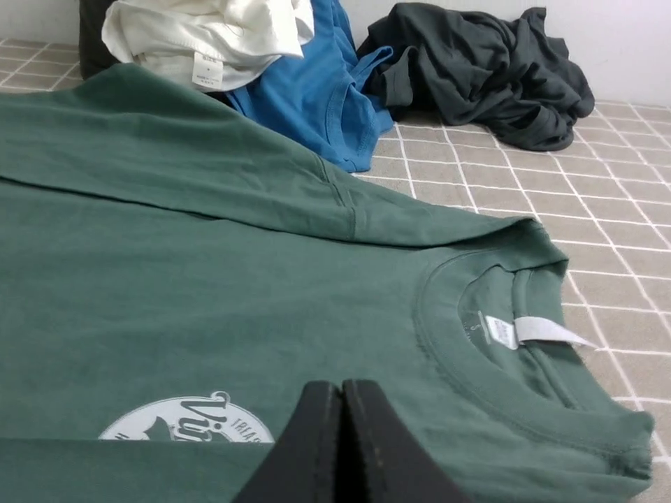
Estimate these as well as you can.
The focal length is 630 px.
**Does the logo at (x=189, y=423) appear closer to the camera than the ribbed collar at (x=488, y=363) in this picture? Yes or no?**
Yes

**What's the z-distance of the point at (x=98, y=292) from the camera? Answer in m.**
0.374 meters

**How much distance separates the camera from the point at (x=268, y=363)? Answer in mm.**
342 millimeters

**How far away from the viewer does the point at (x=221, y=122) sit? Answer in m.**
0.529 meters

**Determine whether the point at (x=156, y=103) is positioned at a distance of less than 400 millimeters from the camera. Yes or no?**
No

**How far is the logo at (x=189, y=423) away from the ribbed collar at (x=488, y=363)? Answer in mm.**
170 millimeters

